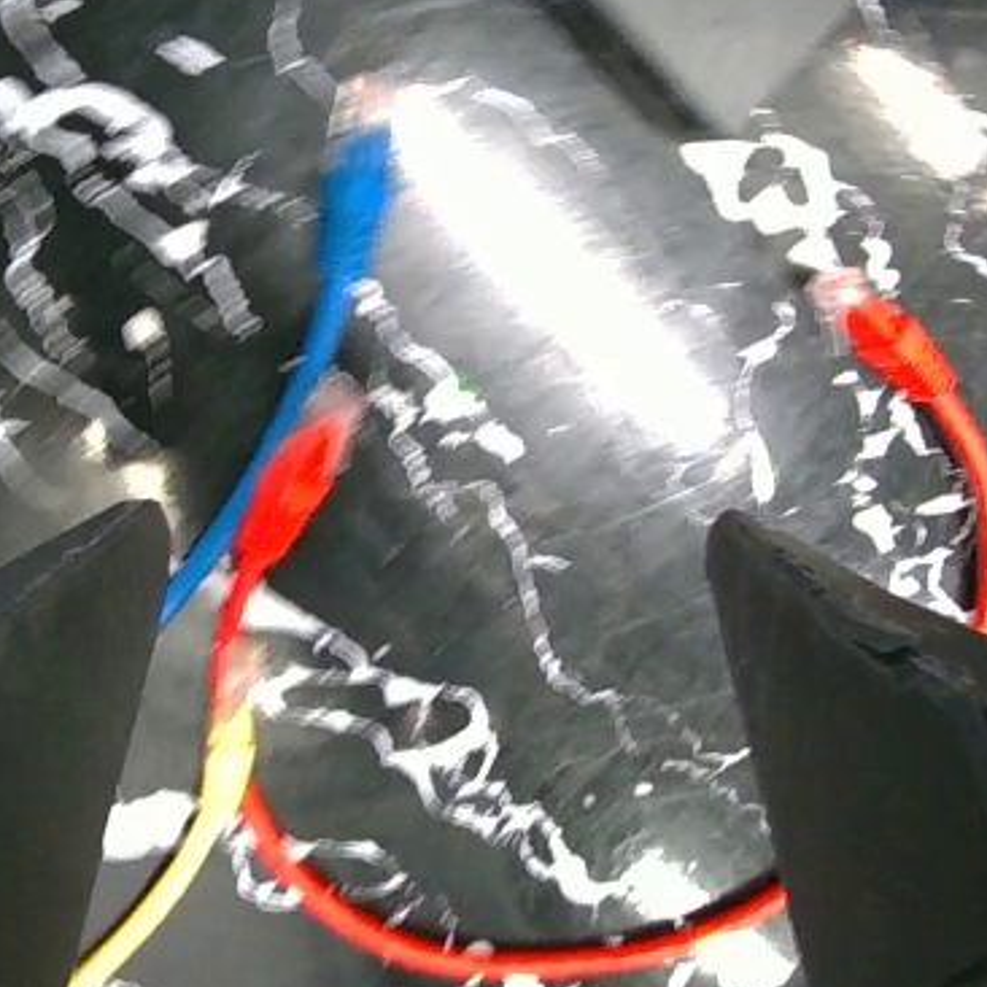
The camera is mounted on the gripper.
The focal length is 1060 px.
Does a band rising from the image's bottom edge touch the red plug near (x=300, y=492) before it touches the blue plug near (x=360, y=184)? yes
Which of the red plug near (x=300, y=492) or the blue plug near (x=360, y=184) survives longer if the picture is cropped downward from its top? the red plug
